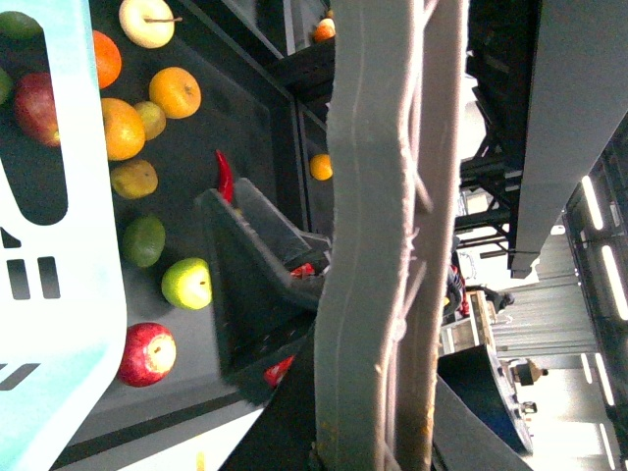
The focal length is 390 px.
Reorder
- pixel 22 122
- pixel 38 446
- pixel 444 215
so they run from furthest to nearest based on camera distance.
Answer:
1. pixel 22 122
2. pixel 38 446
3. pixel 444 215

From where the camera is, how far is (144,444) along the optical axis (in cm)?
48.5

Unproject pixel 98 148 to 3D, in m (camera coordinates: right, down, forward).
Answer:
(-0.117, -0.050, 0.212)

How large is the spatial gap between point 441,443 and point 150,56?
76.8 cm

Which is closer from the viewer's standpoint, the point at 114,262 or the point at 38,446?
the point at 38,446

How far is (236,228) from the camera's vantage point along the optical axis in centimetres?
15.6

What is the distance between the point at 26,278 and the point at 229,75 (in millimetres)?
750

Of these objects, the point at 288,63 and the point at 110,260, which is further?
the point at 288,63

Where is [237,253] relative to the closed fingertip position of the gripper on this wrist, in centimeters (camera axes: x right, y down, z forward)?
(-3.9, -1.6, 5.5)

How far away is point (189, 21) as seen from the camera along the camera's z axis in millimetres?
723

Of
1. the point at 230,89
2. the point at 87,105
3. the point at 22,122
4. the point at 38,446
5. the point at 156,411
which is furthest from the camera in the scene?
the point at 230,89

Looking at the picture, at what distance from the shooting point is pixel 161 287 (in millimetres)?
590

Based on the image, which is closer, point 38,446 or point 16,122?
point 38,446

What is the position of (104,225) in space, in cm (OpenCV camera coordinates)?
(-12.2, -0.8, 22.8)

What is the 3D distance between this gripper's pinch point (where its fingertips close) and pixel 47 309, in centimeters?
21.8

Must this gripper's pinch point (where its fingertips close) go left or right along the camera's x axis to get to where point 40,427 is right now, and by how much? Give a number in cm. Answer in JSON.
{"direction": "left", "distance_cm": 12.6}

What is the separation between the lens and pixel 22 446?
15.8 cm

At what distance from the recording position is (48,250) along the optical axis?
0.218m

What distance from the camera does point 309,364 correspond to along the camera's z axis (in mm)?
75

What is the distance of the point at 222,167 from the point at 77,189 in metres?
0.561

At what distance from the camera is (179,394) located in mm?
583

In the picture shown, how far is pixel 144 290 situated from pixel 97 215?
0.372 meters

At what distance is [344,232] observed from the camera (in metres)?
0.064

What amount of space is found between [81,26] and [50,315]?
0.165 metres

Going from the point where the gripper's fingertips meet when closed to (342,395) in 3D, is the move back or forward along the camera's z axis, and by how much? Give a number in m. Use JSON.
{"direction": "back", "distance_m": 0.041}

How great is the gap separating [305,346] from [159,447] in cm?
52.5

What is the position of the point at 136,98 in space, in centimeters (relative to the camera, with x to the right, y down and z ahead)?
(-28.5, -22.7, 62.8)
